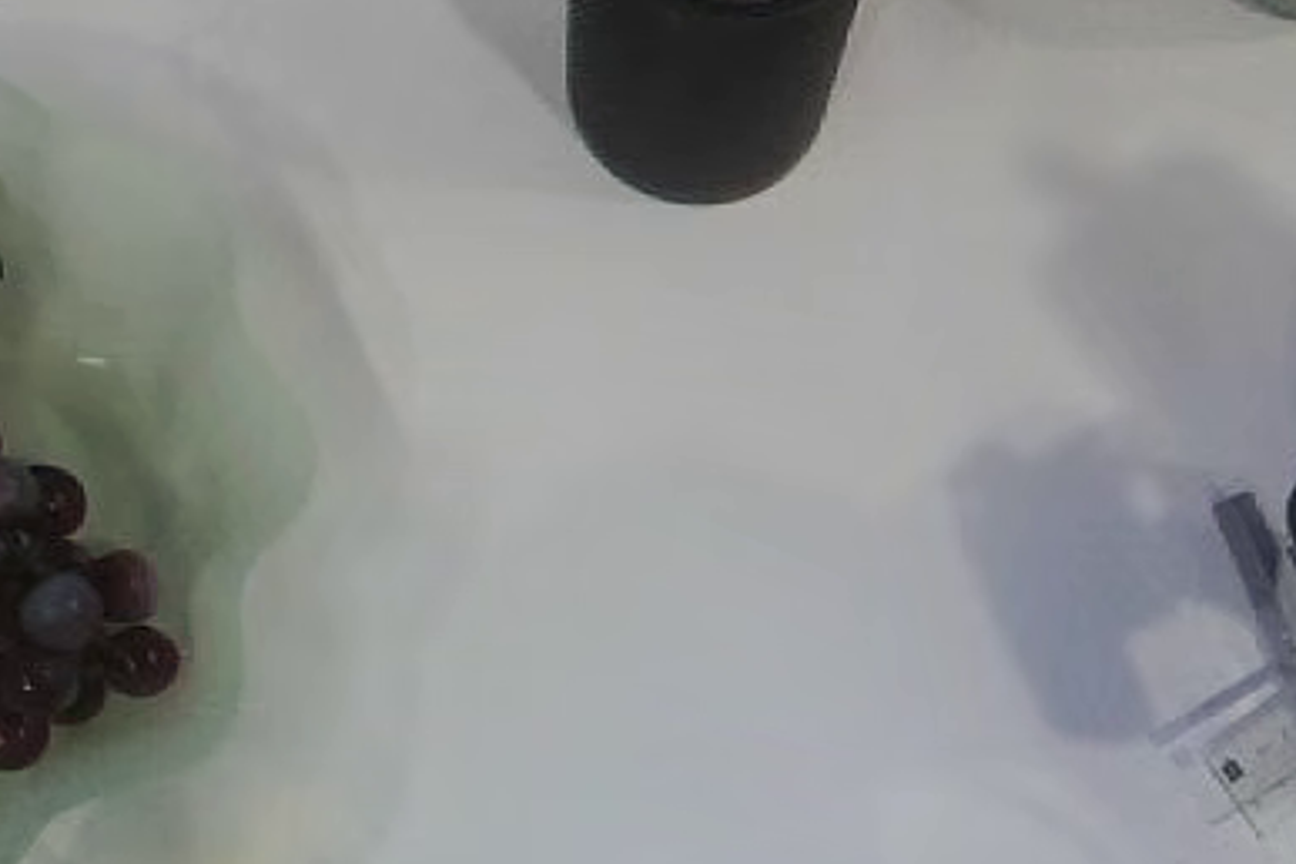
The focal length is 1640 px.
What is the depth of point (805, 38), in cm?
42.7
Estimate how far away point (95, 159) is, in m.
0.444
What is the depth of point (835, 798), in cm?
46.3
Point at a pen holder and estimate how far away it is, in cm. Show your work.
Location: (701, 92)
Edges: (567, 31), (845, 31)
Apparent size = 845 - 567 = 278 px
Actual size ≈ 7.8 cm
Depth = focal length * actual size / apparent size = 1640 * 7.8 / 278 = 46.0 cm
